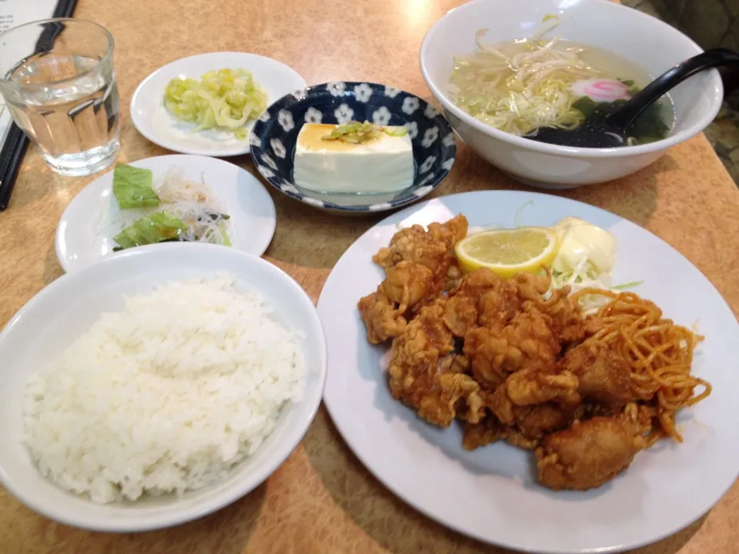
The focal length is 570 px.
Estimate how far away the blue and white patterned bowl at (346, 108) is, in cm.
37.2
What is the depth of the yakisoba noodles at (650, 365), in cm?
27.0
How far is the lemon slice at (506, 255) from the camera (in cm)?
31.8
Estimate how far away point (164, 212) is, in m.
0.332
